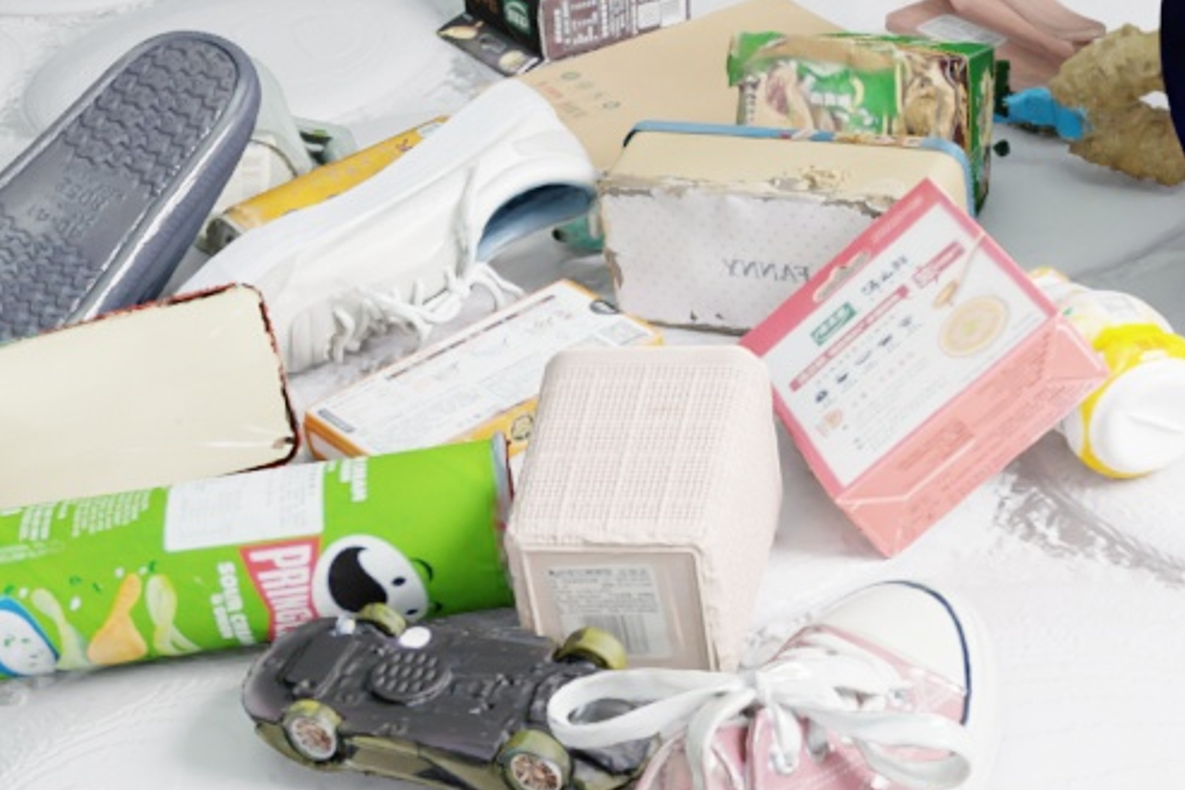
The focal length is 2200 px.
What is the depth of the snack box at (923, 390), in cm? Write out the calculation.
Opposite edges: (802, 460), (1024, 270)
Physical size ~ 11.9 cm
Apparent size = sqrt((1024 - 802)**2 + (460 - 270)**2) = 292 px
Depth = focal length * physical size / apparent size = 2200 * 11.9 / 292 = 89.7 cm
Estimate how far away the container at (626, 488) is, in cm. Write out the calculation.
Opposite edges: (642, 347), (642, 668)
Physical size ~ 12.2 cm
Apparent size = 668 - 347 = 321 px
Depth = focal length * physical size / apparent size = 2200 * 12.2 / 321 = 83.6 cm
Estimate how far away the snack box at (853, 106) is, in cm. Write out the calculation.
Opposite edges: (727, 74), (998, 108)
Physical size ~ 13.4 cm
Apparent size = sqrt((998 - 727)**2 + (108 - 74)**2) = 273 px
Depth = focal length * physical size / apparent size = 2200 * 13.4 / 273 = 108.0 cm
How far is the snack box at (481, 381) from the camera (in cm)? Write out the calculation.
Opposite edges: (324, 458), (620, 312)
Physical size ~ 14.9 cm
Apparent size = sqrt((620 - 324)**2 + (458 - 312)**2) = 330 px
Depth = focal length * physical size / apparent size = 2200 * 14.9 / 330 = 99.3 cm
